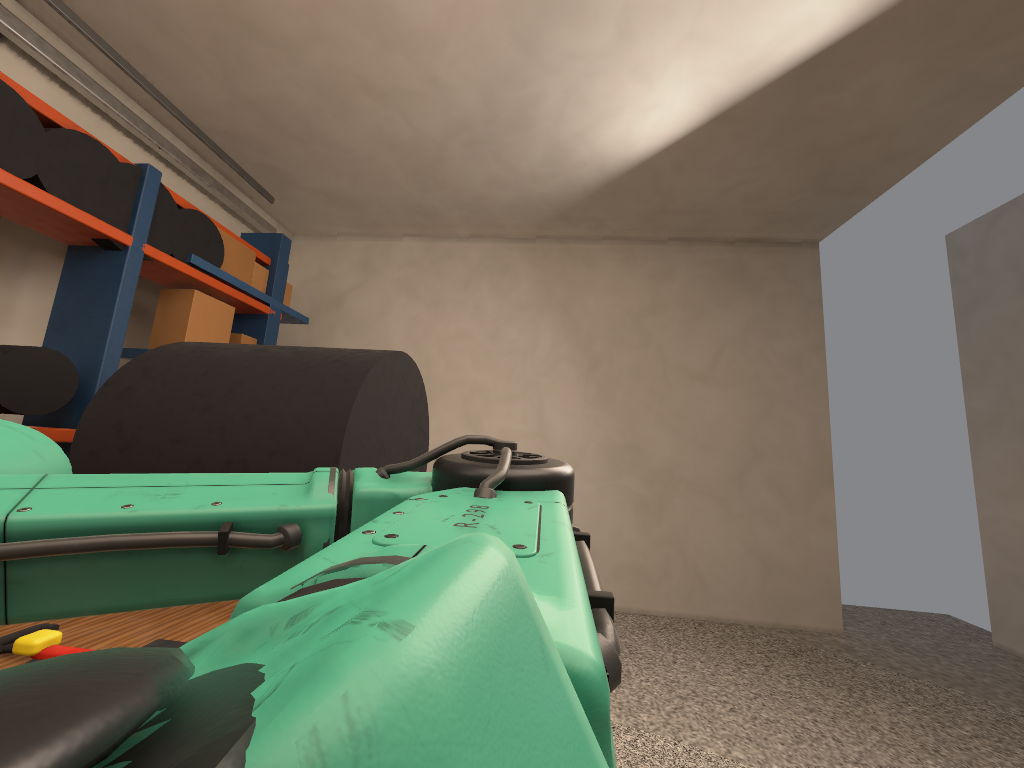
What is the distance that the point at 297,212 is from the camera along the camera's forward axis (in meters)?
3.863

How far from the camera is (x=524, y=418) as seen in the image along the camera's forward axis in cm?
375.9

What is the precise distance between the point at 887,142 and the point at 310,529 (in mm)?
3864

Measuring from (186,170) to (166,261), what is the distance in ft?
3.922

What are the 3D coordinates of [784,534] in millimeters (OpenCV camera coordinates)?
(2337, 1291, 3404)

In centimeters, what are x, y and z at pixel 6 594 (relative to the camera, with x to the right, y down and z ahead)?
(-20.8, 8.7, 16.3)

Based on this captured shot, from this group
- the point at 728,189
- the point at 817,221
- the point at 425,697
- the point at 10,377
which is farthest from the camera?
the point at 817,221

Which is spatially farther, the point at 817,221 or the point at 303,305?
the point at 303,305

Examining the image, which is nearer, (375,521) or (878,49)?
(375,521)

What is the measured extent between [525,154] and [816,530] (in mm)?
3882

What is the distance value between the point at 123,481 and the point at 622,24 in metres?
2.675

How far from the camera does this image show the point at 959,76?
2133mm

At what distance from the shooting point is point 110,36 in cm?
222.1

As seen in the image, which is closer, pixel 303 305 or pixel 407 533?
pixel 407 533

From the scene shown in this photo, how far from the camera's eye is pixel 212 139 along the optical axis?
2.962 m

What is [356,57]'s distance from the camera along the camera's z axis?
7.379ft

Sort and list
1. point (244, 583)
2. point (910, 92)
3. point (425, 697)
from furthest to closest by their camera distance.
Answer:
point (910, 92) → point (244, 583) → point (425, 697)

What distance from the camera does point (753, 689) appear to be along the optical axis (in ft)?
7.778

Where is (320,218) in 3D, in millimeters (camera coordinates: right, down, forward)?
(-1902, -1644, 3943)

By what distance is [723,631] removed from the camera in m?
3.154

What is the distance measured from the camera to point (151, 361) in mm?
1428

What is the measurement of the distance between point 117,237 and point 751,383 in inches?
178.56

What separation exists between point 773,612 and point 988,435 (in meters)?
2.346
